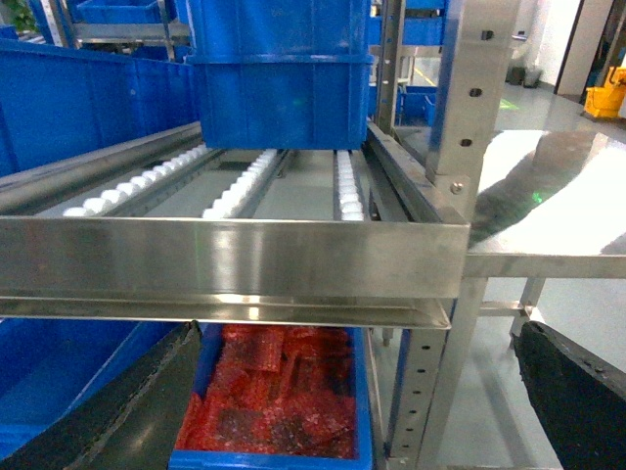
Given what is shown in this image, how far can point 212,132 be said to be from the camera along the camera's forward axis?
0.773m

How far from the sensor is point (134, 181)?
21.27 inches

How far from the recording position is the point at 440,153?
403mm

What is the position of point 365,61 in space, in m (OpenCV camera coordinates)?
(0.081, -0.319, 0.683)

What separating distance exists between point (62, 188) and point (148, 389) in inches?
21.26

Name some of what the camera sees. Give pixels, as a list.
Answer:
- shiny steel tabletop (548, 196)

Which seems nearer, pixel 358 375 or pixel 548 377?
pixel 548 377

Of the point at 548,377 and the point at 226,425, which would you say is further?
the point at 226,425

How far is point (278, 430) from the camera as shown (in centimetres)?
68.5

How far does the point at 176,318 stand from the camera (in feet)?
1.127

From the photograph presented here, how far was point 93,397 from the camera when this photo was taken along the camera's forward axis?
0.070 metres

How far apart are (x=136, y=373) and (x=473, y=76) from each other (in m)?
0.383

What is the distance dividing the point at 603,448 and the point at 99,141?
2.537ft

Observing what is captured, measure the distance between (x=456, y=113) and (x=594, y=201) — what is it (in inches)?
17.53

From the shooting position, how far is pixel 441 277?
322mm

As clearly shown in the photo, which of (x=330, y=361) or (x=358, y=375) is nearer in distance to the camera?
(x=358, y=375)

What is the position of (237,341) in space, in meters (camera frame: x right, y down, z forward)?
(-0.188, 0.225, 0.905)

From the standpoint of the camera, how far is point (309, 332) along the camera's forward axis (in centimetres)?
90.4
